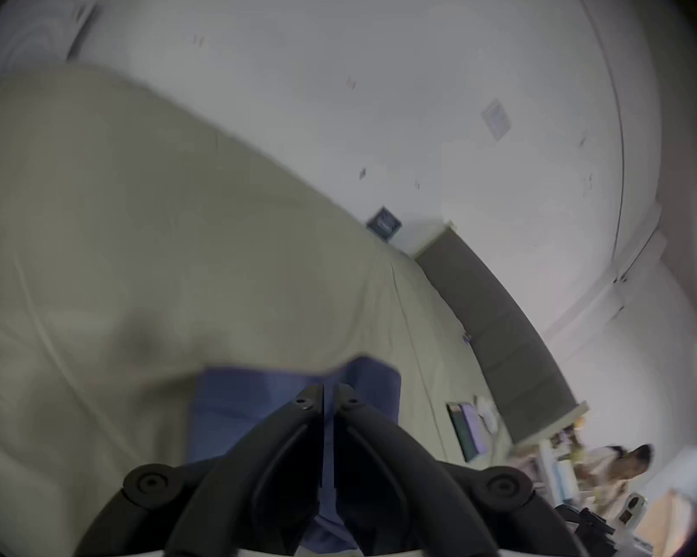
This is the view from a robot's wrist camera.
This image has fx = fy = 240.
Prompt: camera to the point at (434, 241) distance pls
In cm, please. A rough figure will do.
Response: That's 138 cm.

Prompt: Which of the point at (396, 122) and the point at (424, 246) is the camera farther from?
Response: The point at (424, 246) is deeper.

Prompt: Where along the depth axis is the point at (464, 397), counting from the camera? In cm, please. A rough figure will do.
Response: The camera is 64 cm from the point at (464, 397).

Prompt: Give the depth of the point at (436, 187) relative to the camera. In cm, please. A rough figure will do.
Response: Around 121 cm.

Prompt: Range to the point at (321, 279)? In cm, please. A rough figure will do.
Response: Roughly 43 cm from the viewpoint.

